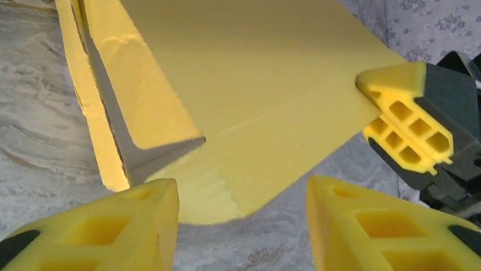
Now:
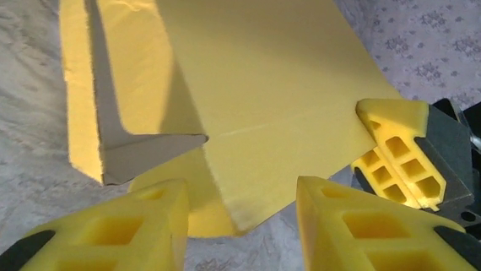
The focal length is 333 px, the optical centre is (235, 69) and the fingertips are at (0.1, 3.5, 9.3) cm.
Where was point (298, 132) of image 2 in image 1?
[294, 117]
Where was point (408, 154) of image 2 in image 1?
[412, 116]
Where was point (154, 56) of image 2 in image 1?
[147, 78]
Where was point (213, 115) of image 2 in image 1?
[208, 118]
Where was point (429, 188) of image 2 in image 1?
[438, 143]
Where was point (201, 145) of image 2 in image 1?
[201, 146]
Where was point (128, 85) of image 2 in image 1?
[132, 108]
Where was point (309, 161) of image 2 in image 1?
[312, 140]
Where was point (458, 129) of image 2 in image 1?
[461, 81]
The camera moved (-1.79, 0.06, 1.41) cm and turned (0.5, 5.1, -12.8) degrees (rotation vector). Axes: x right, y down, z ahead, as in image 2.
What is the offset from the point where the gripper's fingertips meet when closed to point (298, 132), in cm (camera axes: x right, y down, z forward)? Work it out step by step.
Match in image 1: (294, 117)
Lens distortion: small
With the camera's turn undone = (294, 117) rotated by (-0.5, -5.1, 12.8) degrees = (252, 128)
Shift in x = 252 − 298 = -46 px
Pixels from centre = 252 − 235 = 17 px
Depth = (focal length × move right − pixels from centre × move ahead) / shift = (333 × (-1.79) − 17 × 1.41) / (-46) = (-596.07 − 23.97) / (-46) = -620.04 / (-46) = 13.5 cm
Right of the camera = (x − centre x) × depth / focal length = (298 − 235) × 13.5 / 333 = 2.6 cm
Down from the camera = (y − centre y) × depth / focal length = (132 − 69) × 13.5 / 333 = 2.6 cm
From the fingertips = (right, down, depth) − fingertips = (2.6, 2.6, 13.5) − (0.1, 3.5, 9.3) = (2.5, -0.9, 4.2) cm
Between the fingers? no
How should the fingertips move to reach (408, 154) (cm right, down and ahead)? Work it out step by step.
Match in image 1: (412, 116)
Lens distortion: small
With the camera's turn undone = (412, 116) rotated by (-0.5, -5.1, 12.8) degrees = (362, 150)
Shift in x = 362 − 408 = -46 px
Pixels from centre = 362 − 235 = 127 px
Depth = (focal length × move right − pixels from centre × move ahead) / shift = (333 × (-1.79) − 127 × 1.41) / (-46) = (-596.07 − 179.07) / (-46) = -775.14 / (-46) = 16.9 cm
Right of the camera = (x − centre x) × depth / focal length = (408 − 235) × 16.9 / 333 = 8.8 cm
Down from the camera = (y − centre y) × depth / focal length = (154 − 69) × 16.9 / 333 = 4.3 cm
From the fingertips = (right, down, depth) − fingertips = (8.8, 4.3, 16.9) − (0.1, 3.5, 9.3) = (8.7, 0.8, 7.6) cm
Between the fingers? no
